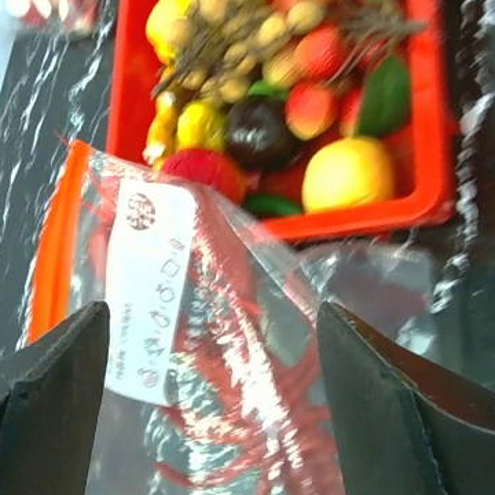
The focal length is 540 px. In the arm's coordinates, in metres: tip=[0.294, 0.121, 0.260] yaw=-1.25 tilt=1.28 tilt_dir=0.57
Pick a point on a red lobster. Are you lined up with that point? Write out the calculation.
Red lobster: at (290, 448)
Going straight down, the gripper lands at: (471, 370)
Gap right in the picture ≈ -0.087 m
Gap up in the picture ≈ -0.044 m
Picture right, in the arm's axes = (cos(yaw), sin(yaw)) = (cos(-1.25), sin(-1.25)) = (0.315, -0.949)
Picture up, in the arm's axes = (-sin(yaw), cos(yaw)) = (0.949, 0.315)
Move = gap right × picture right + gap up × picture up = -0.087 × (0.315, -0.949) + (-0.044) × (0.949, 0.315) = (-0.069, 0.069) m
Target = tip + move = (0.294, 0.121) + (-0.069, 0.069) = (0.225, 0.190) m
Length of the move = √((-0.069)² + 0.069²) = 0.098 m
Lined up (within 0.02 m)? 0.098 ≥ 0.02, so no
